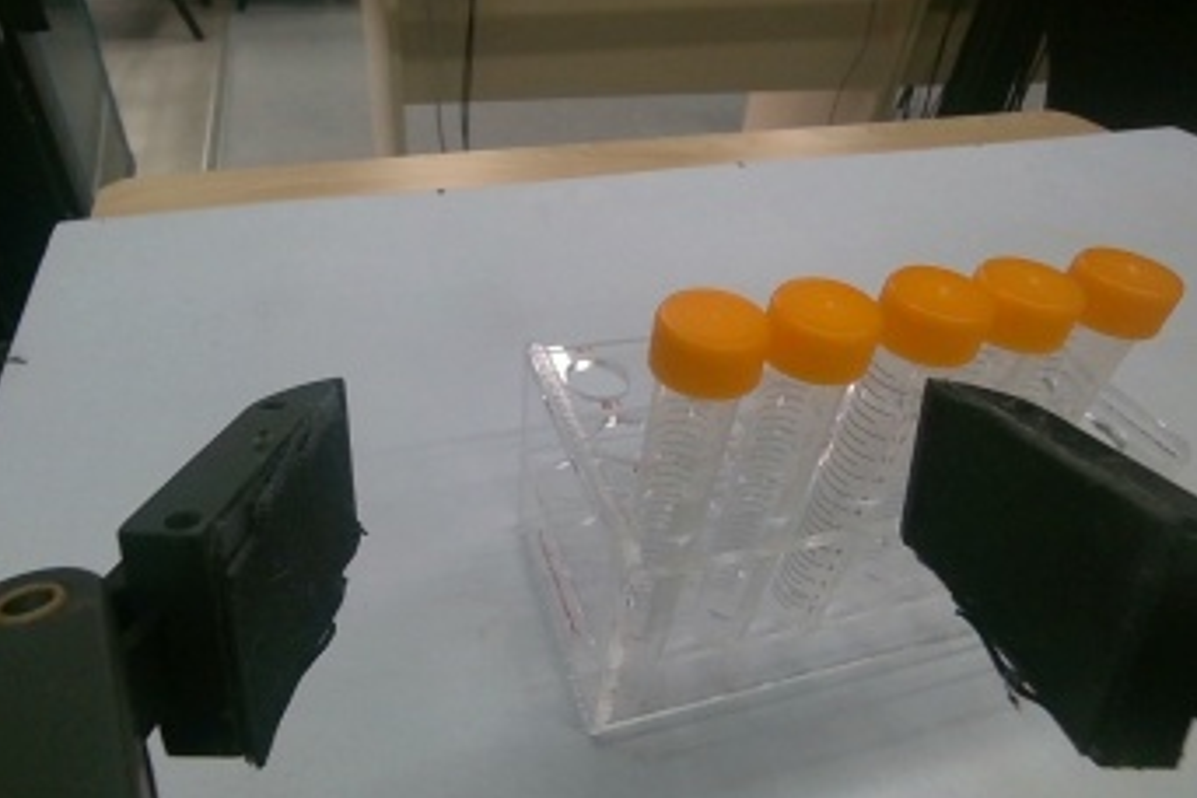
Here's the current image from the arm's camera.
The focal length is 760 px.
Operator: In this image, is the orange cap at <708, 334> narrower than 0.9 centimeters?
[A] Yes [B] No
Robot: B
